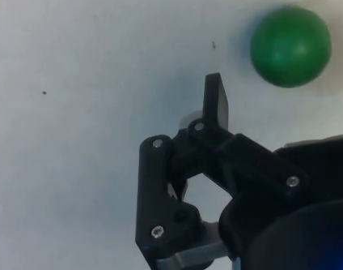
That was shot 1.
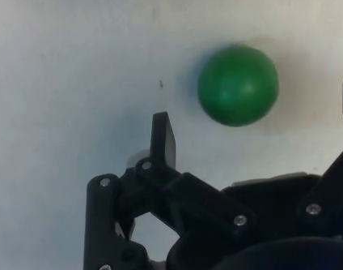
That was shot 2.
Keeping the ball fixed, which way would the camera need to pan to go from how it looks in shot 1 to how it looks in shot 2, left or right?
right

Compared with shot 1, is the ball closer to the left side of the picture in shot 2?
yes

